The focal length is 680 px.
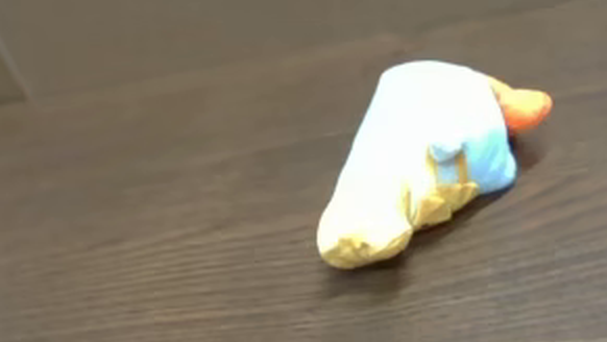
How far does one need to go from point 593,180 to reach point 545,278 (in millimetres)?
83

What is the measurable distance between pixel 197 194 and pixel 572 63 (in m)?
0.282

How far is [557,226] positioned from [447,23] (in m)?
0.292

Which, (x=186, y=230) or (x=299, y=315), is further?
(x=186, y=230)

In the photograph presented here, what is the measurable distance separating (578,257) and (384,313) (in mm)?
100

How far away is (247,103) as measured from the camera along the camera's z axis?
567 mm

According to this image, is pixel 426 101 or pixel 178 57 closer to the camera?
pixel 426 101

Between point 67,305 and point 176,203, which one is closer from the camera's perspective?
point 67,305

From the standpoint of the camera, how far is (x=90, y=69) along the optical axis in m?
0.671

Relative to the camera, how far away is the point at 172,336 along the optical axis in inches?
14.03

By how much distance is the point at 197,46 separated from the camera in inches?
25.24

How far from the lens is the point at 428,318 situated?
31.7 centimetres

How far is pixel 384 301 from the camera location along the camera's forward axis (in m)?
0.335

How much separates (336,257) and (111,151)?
0.935 feet

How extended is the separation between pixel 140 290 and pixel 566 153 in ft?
0.862

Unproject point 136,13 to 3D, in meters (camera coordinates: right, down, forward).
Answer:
(-0.148, -0.140, 0.631)

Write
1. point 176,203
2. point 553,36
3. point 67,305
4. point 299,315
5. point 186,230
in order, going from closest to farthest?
point 299,315 < point 67,305 < point 186,230 < point 176,203 < point 553,36

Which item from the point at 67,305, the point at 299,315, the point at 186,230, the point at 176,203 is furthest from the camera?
the point at 176,203

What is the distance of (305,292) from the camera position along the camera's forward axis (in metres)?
0.356

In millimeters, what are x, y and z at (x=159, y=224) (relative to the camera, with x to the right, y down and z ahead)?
(-93, 35, 451)

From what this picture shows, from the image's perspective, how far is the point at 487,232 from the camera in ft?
1.167

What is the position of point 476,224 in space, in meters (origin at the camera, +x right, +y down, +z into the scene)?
(0.095, 0.029, 0.364)

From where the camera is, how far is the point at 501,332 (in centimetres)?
29.8
